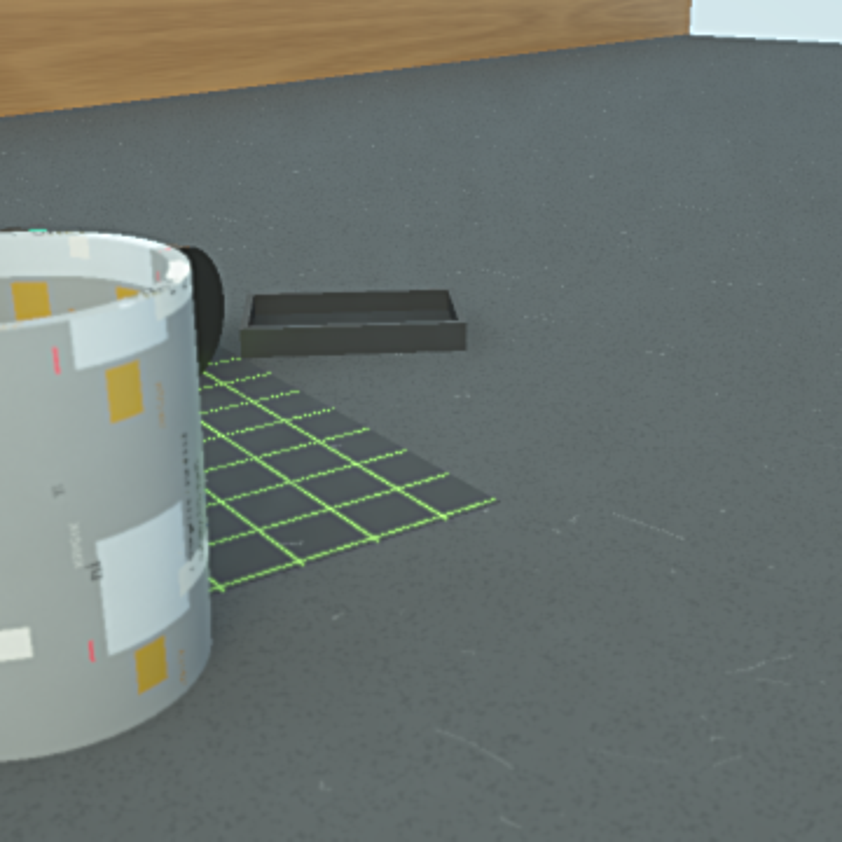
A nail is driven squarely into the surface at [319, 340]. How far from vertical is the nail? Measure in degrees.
88
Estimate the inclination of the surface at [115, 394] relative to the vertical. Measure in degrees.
1
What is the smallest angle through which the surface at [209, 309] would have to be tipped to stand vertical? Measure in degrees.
0
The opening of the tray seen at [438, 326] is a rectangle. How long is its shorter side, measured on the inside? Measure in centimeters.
4.3
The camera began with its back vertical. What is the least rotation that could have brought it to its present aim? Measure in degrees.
21
